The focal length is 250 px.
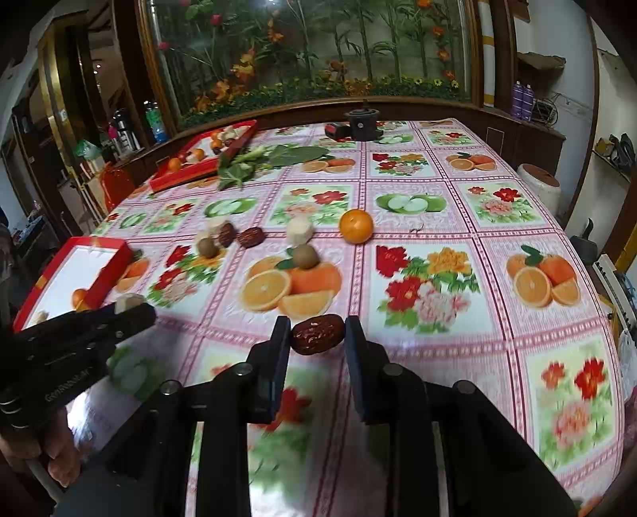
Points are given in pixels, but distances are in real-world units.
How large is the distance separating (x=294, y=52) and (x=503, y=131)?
114.5 cm

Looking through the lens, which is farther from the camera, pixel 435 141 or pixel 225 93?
pixel 225 93

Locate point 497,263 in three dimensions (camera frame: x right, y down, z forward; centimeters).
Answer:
(16.5, 0.1, 17.9)

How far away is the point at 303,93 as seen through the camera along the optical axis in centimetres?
105.7

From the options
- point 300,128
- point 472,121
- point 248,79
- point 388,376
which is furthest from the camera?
point 248,79

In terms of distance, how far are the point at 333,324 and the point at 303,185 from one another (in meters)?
0.257

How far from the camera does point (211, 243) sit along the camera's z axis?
241 millimetres

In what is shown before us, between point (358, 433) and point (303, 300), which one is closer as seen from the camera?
point (358, 433)

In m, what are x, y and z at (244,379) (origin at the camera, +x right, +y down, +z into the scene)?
(-0.023, 0.037, 0.069)

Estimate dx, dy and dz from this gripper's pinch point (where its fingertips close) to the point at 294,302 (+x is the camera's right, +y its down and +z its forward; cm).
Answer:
(-1.8, -0.5, 6.5)

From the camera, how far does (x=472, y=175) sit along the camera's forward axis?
0.284 meters

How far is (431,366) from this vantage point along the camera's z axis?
138mm

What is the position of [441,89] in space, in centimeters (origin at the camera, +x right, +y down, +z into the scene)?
(64.6, -88.8, 90.3)

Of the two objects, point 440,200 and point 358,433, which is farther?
point 440,200

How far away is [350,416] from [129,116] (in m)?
2.078

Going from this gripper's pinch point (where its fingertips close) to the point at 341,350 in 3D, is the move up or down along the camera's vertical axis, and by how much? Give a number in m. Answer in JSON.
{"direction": "down", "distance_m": 0.023}

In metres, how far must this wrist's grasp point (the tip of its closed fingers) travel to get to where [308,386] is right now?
0.046

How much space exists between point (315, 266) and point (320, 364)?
92 millimetres

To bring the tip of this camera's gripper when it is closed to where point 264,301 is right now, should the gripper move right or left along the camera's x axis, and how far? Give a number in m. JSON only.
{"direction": "left", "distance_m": 0.043}

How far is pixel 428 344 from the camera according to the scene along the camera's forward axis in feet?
0.489

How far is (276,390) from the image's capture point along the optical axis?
0.231 feet

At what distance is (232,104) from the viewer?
110.0 cm

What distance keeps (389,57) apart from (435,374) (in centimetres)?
138.0

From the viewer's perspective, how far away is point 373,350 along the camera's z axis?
88 mm

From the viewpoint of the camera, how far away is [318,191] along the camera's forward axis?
0.312 metres

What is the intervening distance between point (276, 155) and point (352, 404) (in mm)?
416

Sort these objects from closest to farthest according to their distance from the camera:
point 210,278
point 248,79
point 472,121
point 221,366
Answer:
point 221,366 → point 210,278 → point 472,121 → point 248,79
